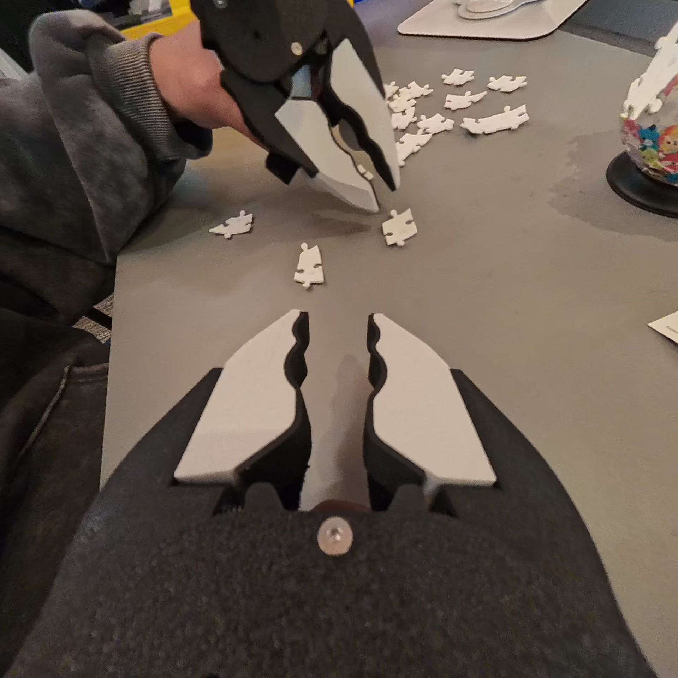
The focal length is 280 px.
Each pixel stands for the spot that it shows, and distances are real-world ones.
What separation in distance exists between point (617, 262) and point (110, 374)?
0.36 m

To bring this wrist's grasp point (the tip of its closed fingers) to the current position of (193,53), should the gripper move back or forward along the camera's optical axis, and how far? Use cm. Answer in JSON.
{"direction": "forward", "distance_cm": 5.2}

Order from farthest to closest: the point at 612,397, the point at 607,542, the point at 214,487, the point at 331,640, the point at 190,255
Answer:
the point at 190,255 → the point at 612,397 → the point at 607,542 → the point at 214,487 → the point at 331,640

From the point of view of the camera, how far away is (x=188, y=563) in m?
0.04

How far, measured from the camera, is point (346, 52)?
180 mm

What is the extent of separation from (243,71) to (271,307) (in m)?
0.14

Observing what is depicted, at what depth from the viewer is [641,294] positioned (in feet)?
0.56

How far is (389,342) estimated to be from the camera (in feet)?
0.34

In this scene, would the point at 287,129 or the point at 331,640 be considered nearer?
the point at 331,640

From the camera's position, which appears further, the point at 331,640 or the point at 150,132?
the point at 150,132

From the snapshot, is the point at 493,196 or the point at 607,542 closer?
the point at 607,542

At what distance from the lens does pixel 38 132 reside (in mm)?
224

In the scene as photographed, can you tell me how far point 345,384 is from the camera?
0.18 m

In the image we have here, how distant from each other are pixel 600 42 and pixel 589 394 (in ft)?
1.40

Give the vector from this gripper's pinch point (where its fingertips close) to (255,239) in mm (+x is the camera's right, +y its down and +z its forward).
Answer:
(-78, -82, 122)

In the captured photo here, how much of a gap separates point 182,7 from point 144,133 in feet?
1.34

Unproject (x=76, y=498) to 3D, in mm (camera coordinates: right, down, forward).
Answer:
(-190, 115, 206)

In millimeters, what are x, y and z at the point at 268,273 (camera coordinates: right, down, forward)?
(-59, -55, 240)

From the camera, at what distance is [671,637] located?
0.11 metres

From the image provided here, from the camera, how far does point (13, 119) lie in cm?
21.7

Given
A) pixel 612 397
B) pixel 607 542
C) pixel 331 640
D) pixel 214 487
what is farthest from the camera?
pixel 612 397

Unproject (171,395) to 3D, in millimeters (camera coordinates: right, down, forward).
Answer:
(-117, 40, 199)

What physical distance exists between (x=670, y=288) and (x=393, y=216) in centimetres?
18.4

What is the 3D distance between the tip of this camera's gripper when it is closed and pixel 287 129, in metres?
0.13

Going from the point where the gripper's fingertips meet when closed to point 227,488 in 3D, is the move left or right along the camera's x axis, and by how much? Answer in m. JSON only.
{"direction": "left", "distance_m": 0.023}

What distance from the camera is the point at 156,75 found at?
0.21 metres

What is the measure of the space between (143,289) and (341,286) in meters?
0.18
